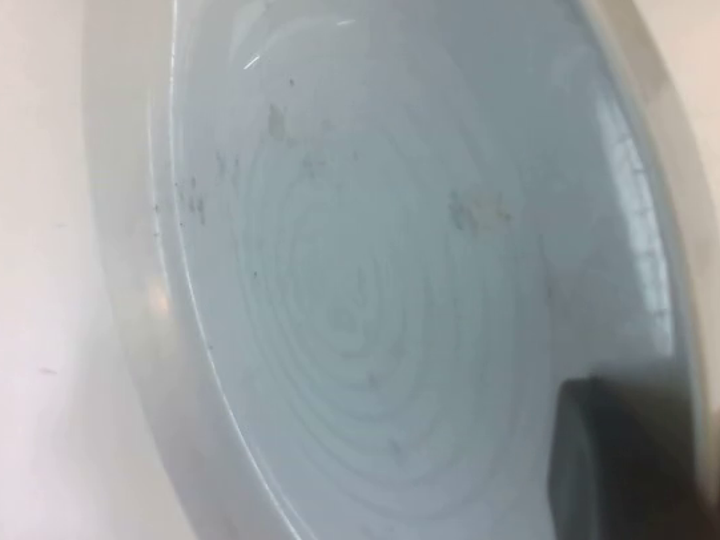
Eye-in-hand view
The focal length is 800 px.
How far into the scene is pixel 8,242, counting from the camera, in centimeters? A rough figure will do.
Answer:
44 cm
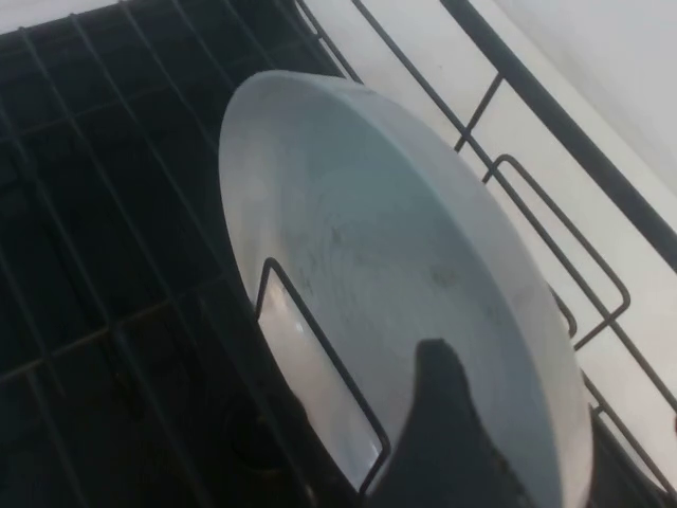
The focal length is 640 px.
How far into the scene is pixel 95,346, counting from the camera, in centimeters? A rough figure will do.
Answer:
31 cm
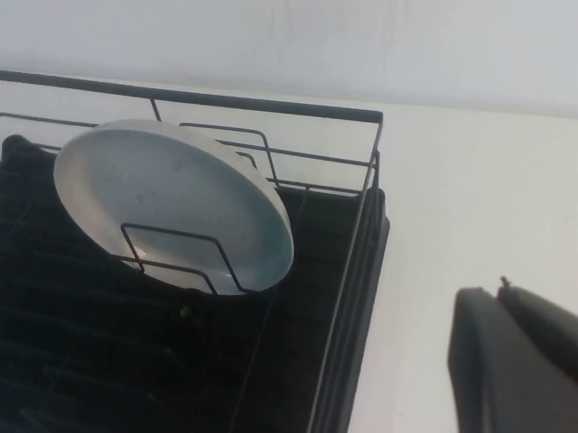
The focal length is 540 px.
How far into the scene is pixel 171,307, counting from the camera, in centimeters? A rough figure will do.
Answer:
47 cm
